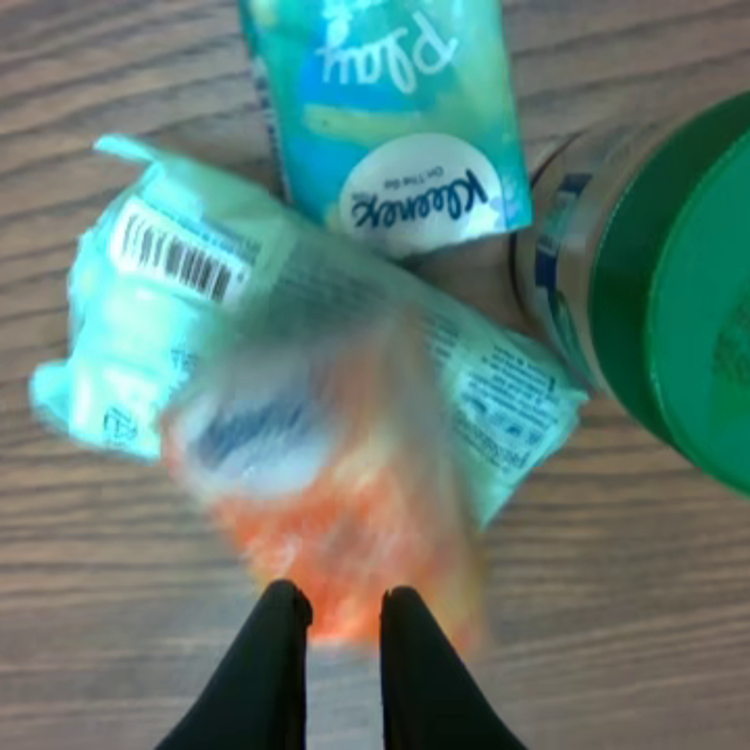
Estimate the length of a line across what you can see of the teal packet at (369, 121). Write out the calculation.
Physical size ≈ 5.3 cm
Endpoints: (271, 137), (512, 98)
Size in the image = sqrt((512 - 271)^2 + (137 - 98)^2) = 244 px
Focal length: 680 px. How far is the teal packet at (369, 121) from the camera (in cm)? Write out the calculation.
Distance from the camera = focal length * physical size / size in the image = 680 * 5.3 / 244 = 14.8 cm
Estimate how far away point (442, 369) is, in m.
0.152
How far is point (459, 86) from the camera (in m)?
0.142
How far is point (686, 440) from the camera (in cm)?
9.4
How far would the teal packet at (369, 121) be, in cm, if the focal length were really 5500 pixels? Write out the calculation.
Distance from the camera = focal length * physical size / size in the image = 5500 * 5.3 / 244 = 119.5 cm
